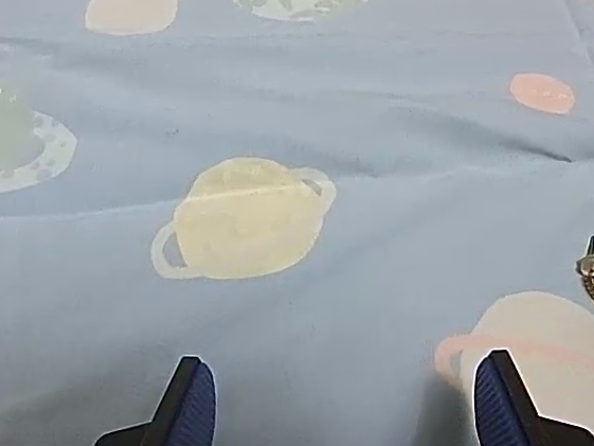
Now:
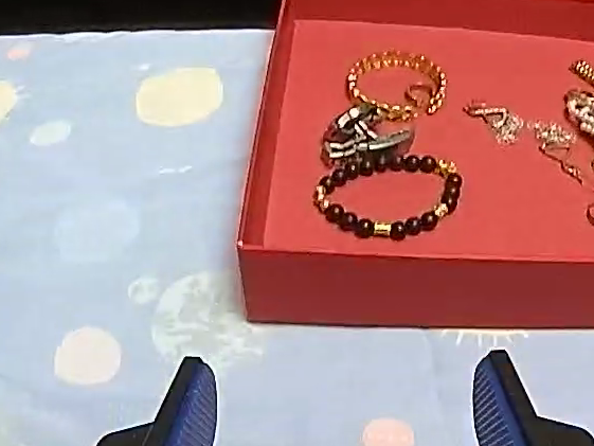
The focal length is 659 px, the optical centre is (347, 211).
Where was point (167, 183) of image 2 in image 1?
out of view
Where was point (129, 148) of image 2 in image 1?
out of view
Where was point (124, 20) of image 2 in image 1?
out of view
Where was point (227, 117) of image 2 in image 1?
out of view
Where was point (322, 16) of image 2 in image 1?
out of view
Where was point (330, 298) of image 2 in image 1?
out of view
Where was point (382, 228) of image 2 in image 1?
out of view
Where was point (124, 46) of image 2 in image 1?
out of view
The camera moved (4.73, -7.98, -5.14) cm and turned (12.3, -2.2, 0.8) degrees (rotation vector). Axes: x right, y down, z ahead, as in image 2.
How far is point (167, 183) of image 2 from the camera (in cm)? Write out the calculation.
In image 1: out of view, so can't triangulate
Depth by eye ~ 32.0 cm
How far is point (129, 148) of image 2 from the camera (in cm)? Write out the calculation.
In image 1: out of view, so can't triangulate
Depth by eye ~ 33.7 cm
